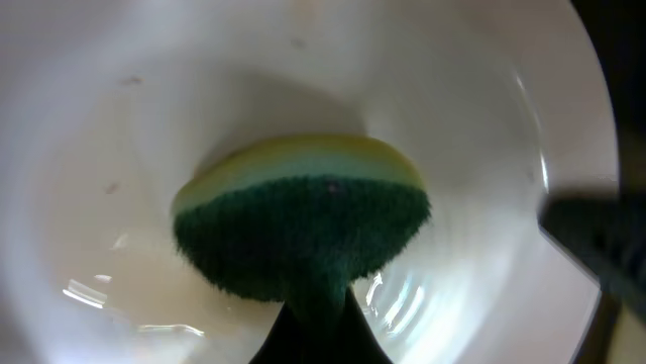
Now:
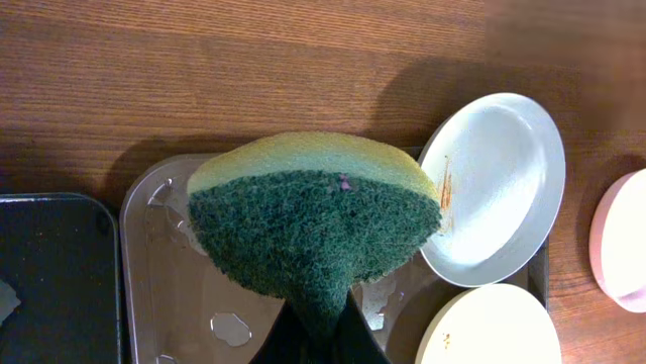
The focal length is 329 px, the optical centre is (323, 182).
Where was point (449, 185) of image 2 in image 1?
out of view
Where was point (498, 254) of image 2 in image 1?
out of view
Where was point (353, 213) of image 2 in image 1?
moved
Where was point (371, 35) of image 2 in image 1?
out of view
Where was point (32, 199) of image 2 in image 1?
out of view
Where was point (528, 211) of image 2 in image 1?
out of view
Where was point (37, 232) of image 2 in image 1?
out of view
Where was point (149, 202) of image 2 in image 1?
out of view
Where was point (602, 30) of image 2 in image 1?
out of view
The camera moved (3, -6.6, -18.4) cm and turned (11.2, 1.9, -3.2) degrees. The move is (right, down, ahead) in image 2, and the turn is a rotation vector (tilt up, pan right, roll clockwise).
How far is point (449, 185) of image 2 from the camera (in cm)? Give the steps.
Match in image 1: out of view, so can't triangulate
Estimated depth ~ 31.7 cm
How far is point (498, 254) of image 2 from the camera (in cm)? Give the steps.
Match in image 1: out of view, so can't triangulate
Estimated depth ~ 34.8 cm
